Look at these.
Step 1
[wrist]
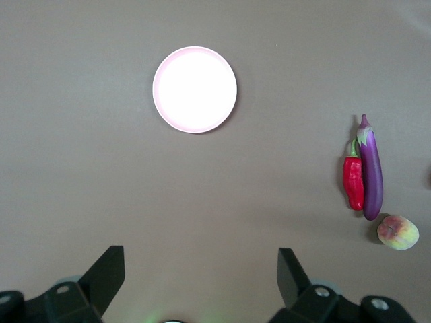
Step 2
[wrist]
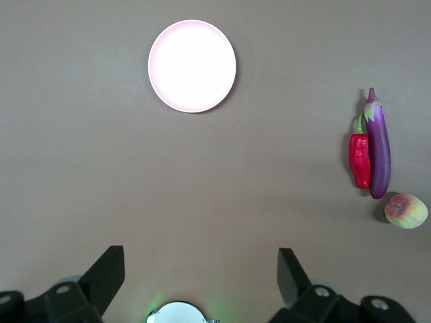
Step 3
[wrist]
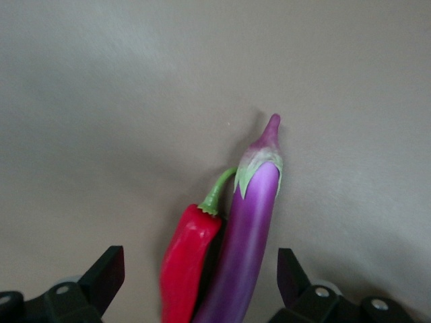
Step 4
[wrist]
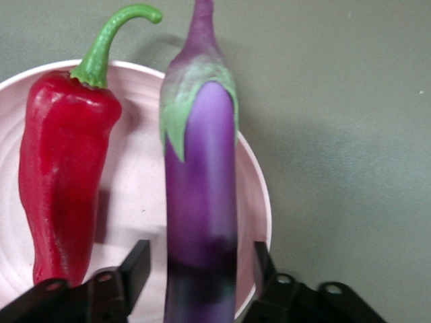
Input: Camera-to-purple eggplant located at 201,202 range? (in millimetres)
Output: 112 millimeters
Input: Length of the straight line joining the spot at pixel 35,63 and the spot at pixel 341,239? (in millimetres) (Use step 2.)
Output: 868 millimeters
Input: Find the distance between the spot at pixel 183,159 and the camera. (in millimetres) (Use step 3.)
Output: 240 millimeters
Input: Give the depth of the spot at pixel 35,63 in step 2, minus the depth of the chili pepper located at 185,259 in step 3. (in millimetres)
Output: 414 millimeters
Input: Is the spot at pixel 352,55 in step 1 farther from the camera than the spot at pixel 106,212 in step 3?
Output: yes
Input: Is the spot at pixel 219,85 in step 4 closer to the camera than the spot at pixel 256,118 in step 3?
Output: yes
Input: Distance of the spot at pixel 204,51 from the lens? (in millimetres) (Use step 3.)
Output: 229 millimeters
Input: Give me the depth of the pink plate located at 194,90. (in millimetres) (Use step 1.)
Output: 626 millimeters
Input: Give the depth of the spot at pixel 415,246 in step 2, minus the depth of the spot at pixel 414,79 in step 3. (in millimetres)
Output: 419 millimeters
